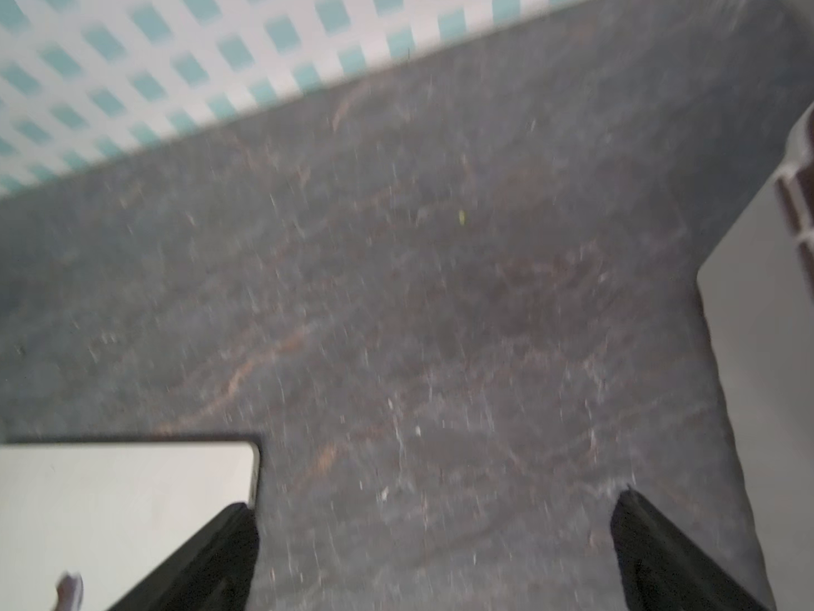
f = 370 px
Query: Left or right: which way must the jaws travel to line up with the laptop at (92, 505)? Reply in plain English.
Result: The laptop at (92, 505) is positioned to the gripper's left.
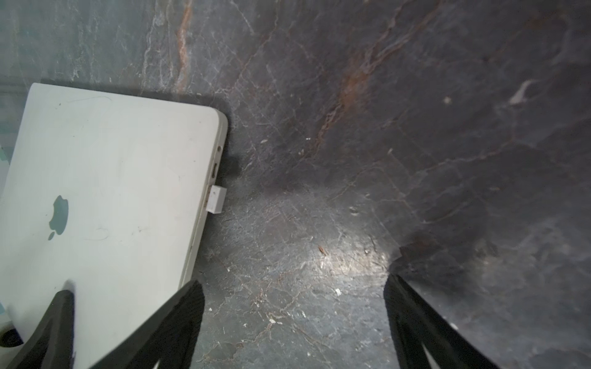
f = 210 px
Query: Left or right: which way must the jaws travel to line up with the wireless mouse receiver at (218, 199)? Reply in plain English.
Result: The wireless mouse receiver at (218, 199) is positioned to the gripper's left.
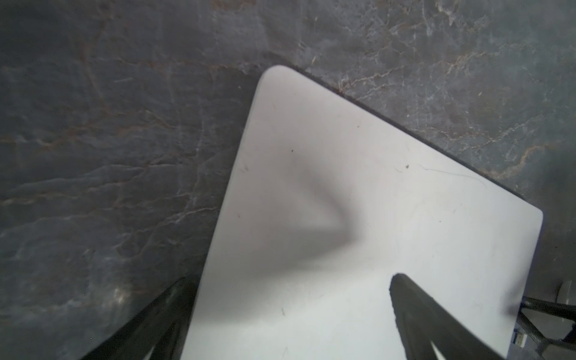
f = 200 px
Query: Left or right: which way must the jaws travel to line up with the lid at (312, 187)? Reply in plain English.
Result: The lid at (312, 187) is positioned to the gripper's right.
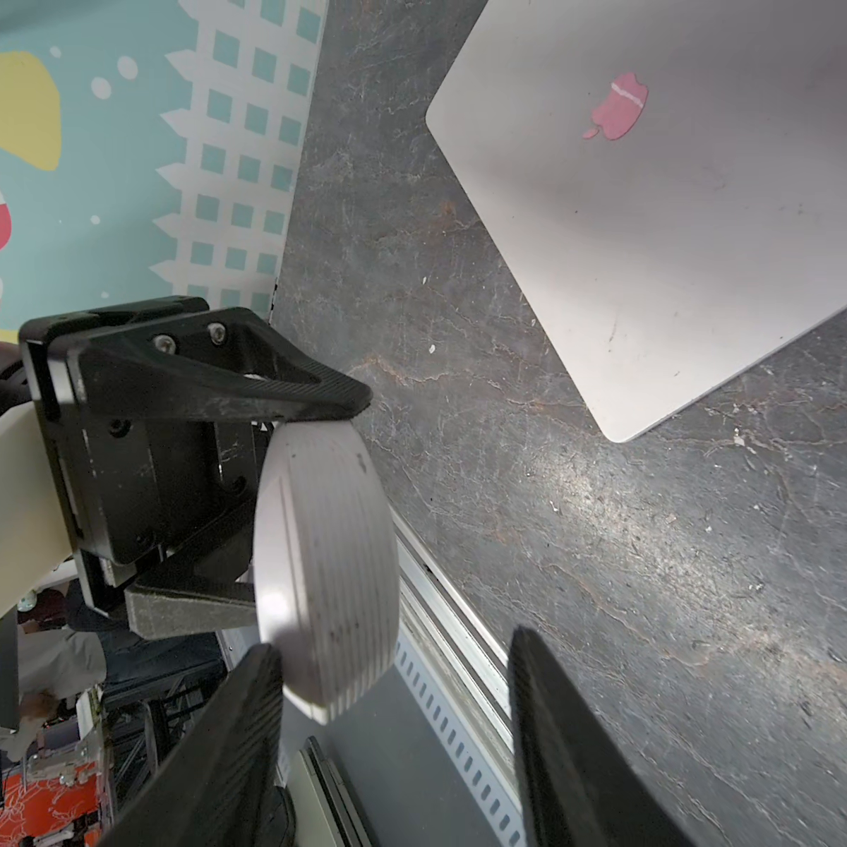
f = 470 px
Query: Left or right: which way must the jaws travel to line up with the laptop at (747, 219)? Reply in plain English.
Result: The laptop at (747, 219) is positioned to the gripper's right.
